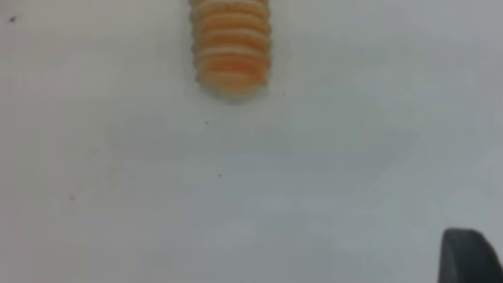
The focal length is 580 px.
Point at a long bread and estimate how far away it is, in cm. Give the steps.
Position in the image: (229, 17)
Opposite edges: (191, 20), (270, 15)
Size in the image = √((270 - 191)² + (20 - 15)²) = 79 px
Actual size ≈ 6.3 cm
Distance = focal length · actual size / size in the image = 580 · 6.3 / 79 = 46.3 cm
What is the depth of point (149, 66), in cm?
47.3
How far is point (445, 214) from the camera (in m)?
0.431
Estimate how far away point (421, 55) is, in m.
0.490
